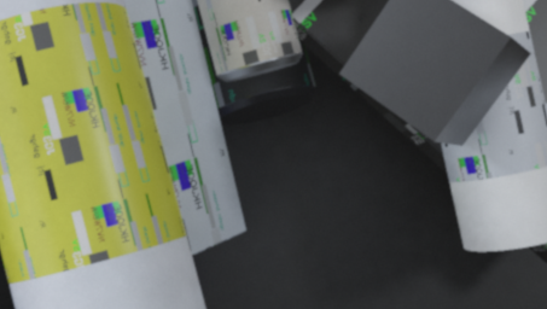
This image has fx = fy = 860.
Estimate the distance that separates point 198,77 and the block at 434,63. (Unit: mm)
roughly 150 millimetres
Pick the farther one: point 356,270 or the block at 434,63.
point 356,270
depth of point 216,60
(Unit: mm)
roughly 509 millimetres
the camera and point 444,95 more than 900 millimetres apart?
nope
